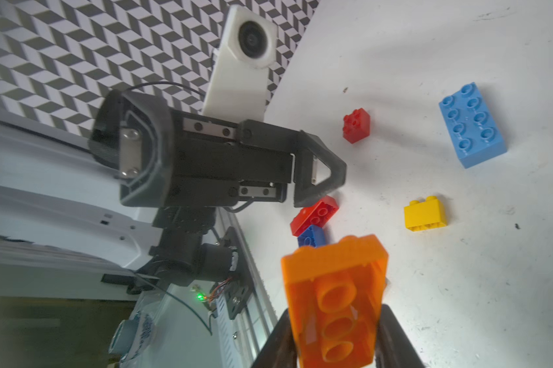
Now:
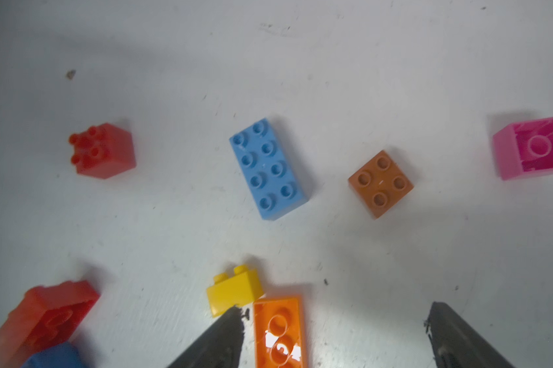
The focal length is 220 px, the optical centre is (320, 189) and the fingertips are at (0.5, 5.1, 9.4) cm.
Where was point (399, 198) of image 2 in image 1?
out of view
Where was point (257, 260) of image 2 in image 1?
[445, 198]
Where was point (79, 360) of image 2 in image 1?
[324, 240]
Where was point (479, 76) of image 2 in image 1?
out of view
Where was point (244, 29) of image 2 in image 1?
[463, 22]
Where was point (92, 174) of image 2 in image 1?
[348, 139]
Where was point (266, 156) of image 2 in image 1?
[470, 108]
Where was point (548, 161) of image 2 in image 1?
out of view
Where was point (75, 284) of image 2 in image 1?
[329, 197]
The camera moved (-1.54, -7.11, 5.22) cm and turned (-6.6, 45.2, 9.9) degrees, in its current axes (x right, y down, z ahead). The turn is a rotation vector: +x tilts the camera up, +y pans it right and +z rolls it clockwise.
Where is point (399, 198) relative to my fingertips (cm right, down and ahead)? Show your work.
Match in image 1: out of view, so can't triangulate
Depth: about 14.4 cm
Right of the camera = (x - centre x) * depth / focal length = (399 - 320) * 14.4 / 220 = 5.2 cm
Down from the camera = (y - centre y) * depth / focal length = (198 - 189) * 14.4 / 220 = 0.6 cm
Offset = (right, down, depth) - fingertips = (5.2, 0.6, 14.4) - (0.5, 5.1, 9.4) = (4.7, -4.5, 5.0) cm
If I closed now, would that point be between the fingertips? no
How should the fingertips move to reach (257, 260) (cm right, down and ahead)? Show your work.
Match in image 1: (445, 198)
Lens distortion: small
Without the rotation = (445, 198) rotated by (6.6, -45.2, -9.9) degrees = (257, 167)
Shift in y = 167 - 260 = -93 px
Pixels from centre = 167 - 189 = -22 px
Depth = (focal length * move down - pixels from centre * move ahead) / shift = (220 * (-7.11) - (-22) * 5.22) / (-93) = (-1564.2 - (-114.84)) / (-93) = -1449.36 / (-93) = 15.6 cm
Right of the camera: about -4.4 cm
Down from the camera: about 4.7 cm
Offset = (right, down, depth) - fingertips = (-4.4, 4.7, 15.6) - (0.5, 5.1, 9.4) = (-4.9, -0.4, 6.2) cm
If I closed now, would that point be between the fingertips? no
